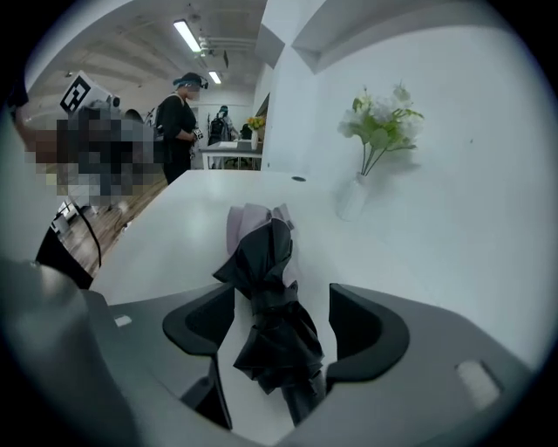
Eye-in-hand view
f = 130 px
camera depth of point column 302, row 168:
74.4 cm.
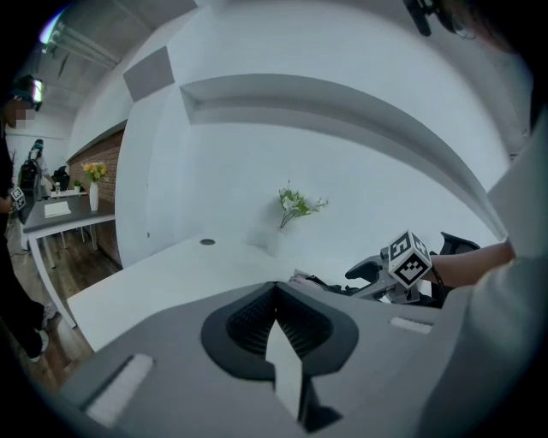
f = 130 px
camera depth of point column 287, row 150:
52.4 cm.
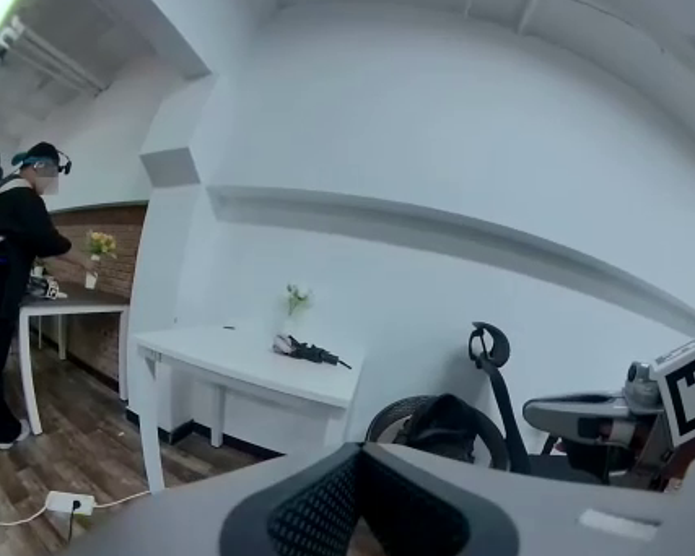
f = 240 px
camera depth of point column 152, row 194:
127.6 cm.
